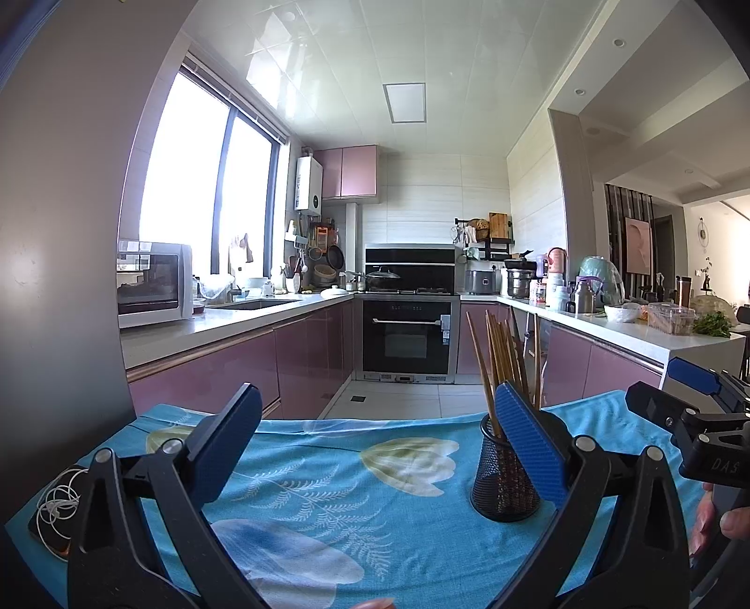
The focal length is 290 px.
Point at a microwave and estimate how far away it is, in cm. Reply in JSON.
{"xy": [154, 273], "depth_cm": 67.5}
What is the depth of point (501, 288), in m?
2.492
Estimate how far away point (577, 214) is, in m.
1.546
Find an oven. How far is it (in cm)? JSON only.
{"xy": [404, 337], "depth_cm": 250.5}
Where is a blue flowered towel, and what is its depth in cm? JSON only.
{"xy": [340, 515], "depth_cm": 23.4}
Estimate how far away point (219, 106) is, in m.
1.404
